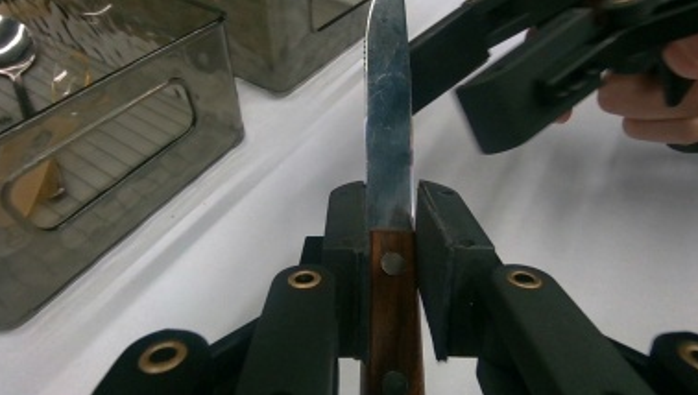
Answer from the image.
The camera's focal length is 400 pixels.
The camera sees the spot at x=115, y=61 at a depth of 11 in.
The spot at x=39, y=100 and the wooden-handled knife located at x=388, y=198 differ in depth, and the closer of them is the wooden-handled knife located at x=388, y=198.
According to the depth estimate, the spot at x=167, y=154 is 8 in from the camera.
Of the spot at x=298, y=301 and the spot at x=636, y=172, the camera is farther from the spot at x=636, y=172.
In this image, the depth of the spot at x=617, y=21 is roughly 4 in.
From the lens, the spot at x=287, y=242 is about 8 in away.
